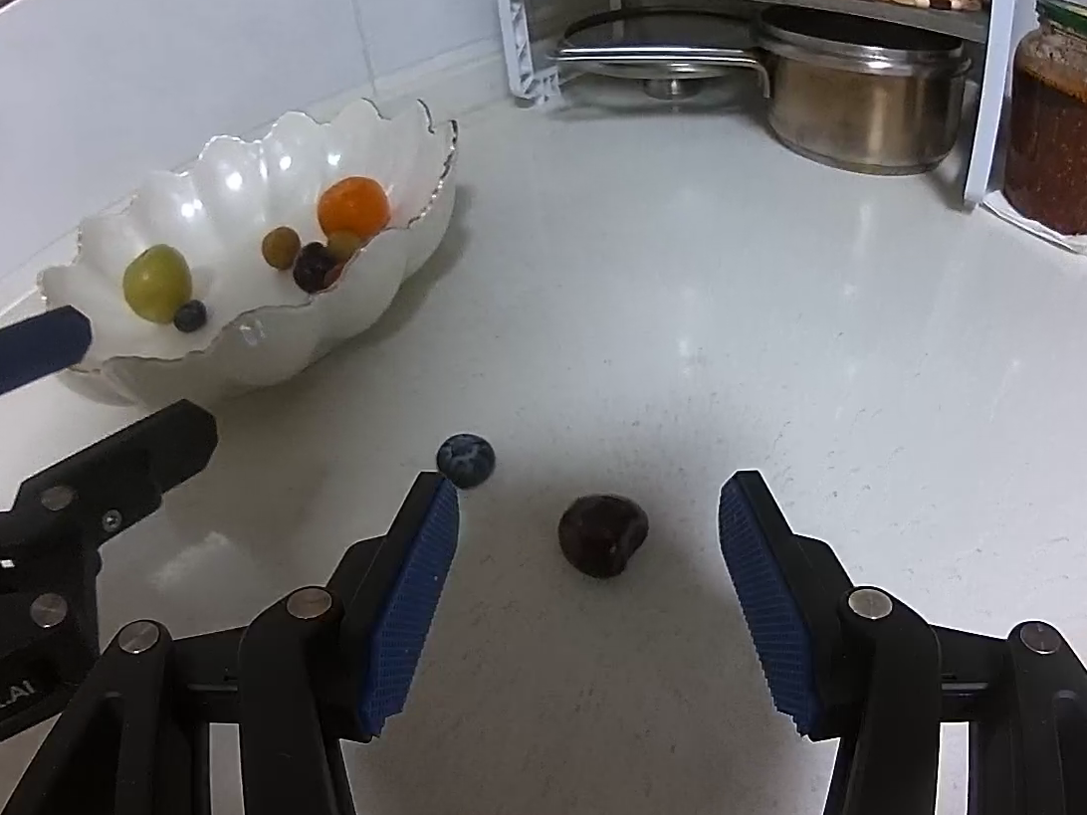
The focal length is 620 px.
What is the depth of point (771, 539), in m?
0.09
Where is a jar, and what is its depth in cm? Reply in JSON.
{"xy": [1079, 86], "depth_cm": 25.6}
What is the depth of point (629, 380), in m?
0.26
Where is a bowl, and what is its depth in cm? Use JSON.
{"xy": [261, 332], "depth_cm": 21.7}
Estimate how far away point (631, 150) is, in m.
0.45
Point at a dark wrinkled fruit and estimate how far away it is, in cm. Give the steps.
Location: (604, 530)
Edge pixels: (567, 508), (633, 555)
Size in pixels = √((633 − 567)² + (555 − 508)²) = 81 px
Real size ≈ 2.6 cm
Distance = focal length × real size / size in pixels = 620 × 2.6 / 81 = 19.9 cm
